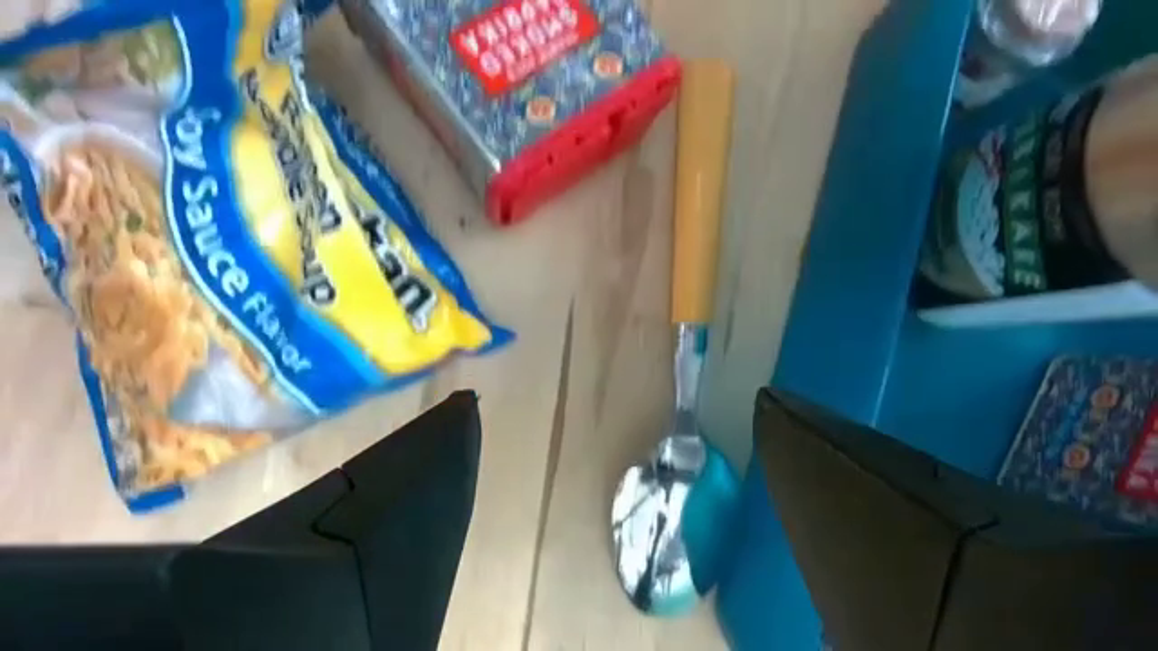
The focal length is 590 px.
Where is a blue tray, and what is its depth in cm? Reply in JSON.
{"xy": [923, 380], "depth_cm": 21.5}
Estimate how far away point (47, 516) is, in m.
0.174
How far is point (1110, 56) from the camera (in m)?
0.210
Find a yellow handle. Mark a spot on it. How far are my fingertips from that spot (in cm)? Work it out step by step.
Where the fingertips would meet: pixel (632, 424), depth ≈ 10.9 cm
Yellow handle: pixel (710, 78), depth ≈ 20.5 cm
Forward = object depth − fingertip depth = 20.5 − 10.9 = 9.6 cm
Right of the fingertips ≈ 3.7 cm
Down from the fingertips ≈ -10.4 cm
Straight-line distance = √(forward² + right² + down²) = √(9.6² + 3.7² + (-10.4)²) = 14.6 cm
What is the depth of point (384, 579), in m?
0.064
